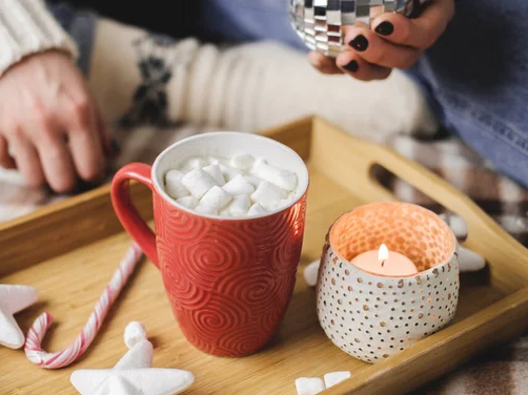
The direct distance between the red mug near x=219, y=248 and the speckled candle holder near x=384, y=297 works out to 0.098 meters.
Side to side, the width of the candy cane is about 0.034 meters.
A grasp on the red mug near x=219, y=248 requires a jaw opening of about 0.087 meters.
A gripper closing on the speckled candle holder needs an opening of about 0.084 meters.
